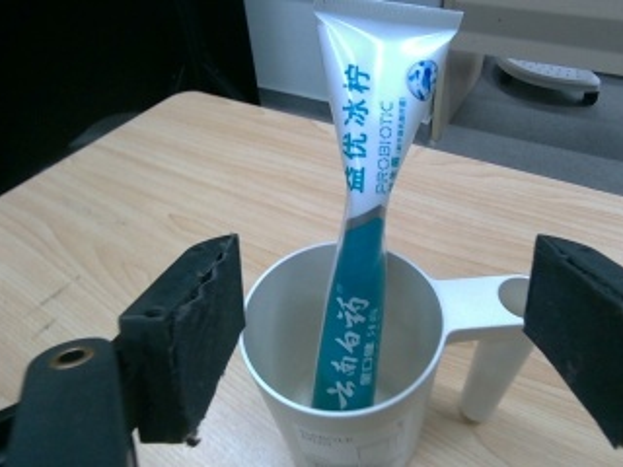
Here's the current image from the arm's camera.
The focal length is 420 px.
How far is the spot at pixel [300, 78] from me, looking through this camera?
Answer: Approx. 152.3 centimetres
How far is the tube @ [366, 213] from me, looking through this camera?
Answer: Approx. 13.7 centimetres
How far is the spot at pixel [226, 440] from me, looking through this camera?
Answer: Approx. 22.4 centimetres
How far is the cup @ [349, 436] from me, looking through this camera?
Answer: Approx. 14.0 centimetres
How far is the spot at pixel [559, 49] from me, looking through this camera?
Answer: Approx. 106.7 centimetres
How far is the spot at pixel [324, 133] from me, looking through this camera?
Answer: Approx. 42.9 centimetres
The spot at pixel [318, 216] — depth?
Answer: Approx. 34.0 centimetres
